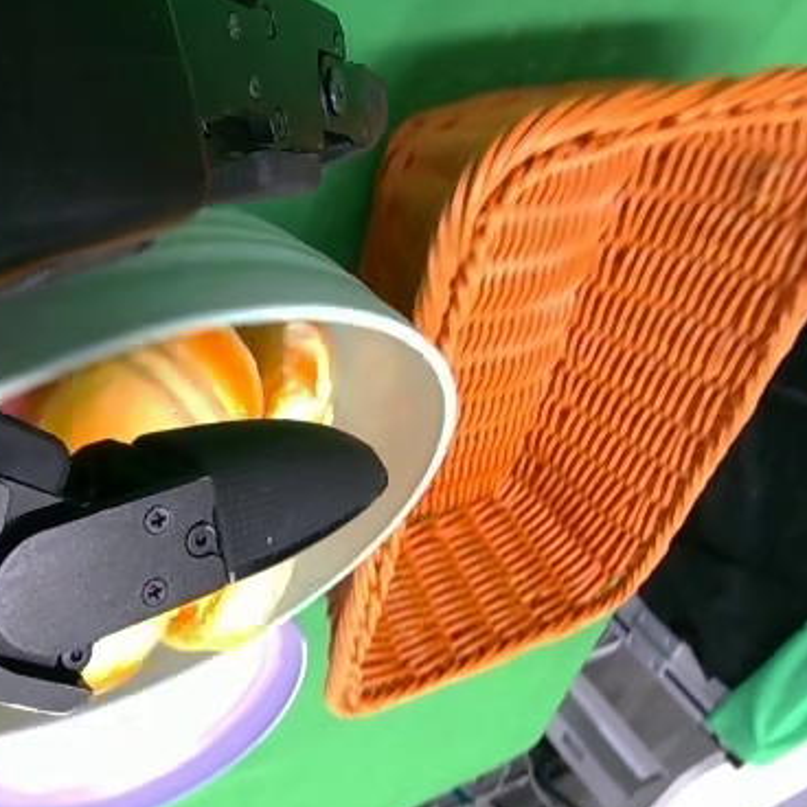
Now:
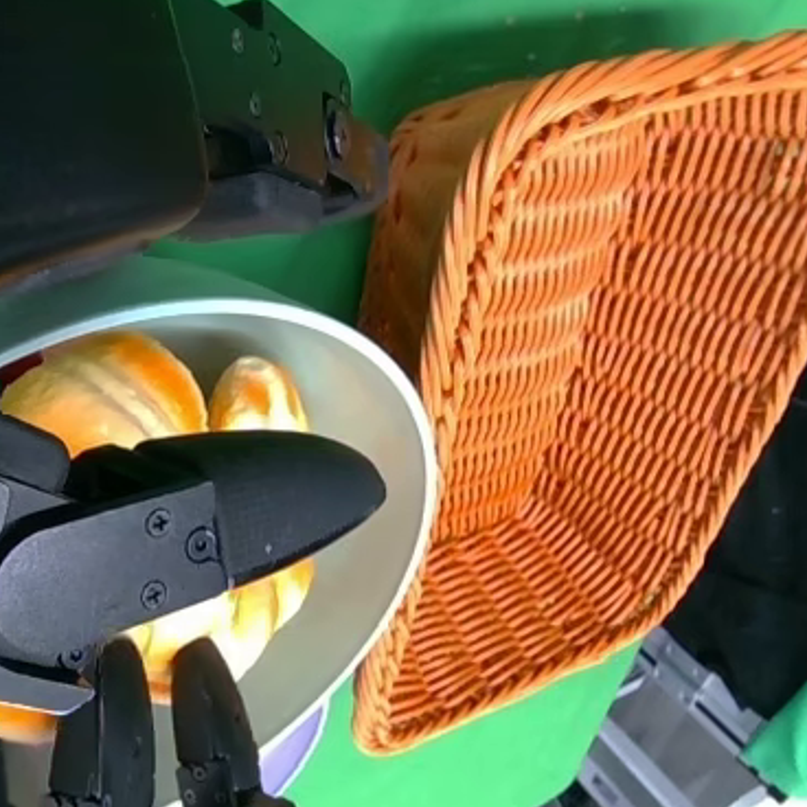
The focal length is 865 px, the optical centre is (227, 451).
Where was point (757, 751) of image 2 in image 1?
[719, 718]
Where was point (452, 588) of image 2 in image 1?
[428, 563]
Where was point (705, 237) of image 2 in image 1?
[688, 244]
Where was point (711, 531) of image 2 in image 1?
[676, 522]
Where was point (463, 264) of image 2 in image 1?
[446, 279]
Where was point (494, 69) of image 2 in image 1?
[494, 75]
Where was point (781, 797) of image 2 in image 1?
[738, 762]
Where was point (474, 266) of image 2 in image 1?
[456, 282]
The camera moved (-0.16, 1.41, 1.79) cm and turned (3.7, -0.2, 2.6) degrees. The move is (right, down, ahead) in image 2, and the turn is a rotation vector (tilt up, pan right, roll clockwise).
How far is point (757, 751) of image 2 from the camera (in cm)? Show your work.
In image 1: (719, 718)
Lens distortion: too large to triangulate
Depth by eye ≈ 94.6 cm
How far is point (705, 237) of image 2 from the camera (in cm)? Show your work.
In image 1: (688, 244)
Lens distortion: small
Corrected for the turn = (688, 244) rotated by (-3.7, 0.2, -2.6) degrees = (677, 282)
Parallax in y = 282 - 237 = 45 px
Pixels from centre = 282 - 451 = -169 px
Depth = (focal length × move down - pixels from centre × move ahead) / parallax = (865 × 1.41 - (-169) × 1.79) / 45 = (1219.65 - (-302.51)) / 45 = 1522.16 / 45 = 33.8 cm
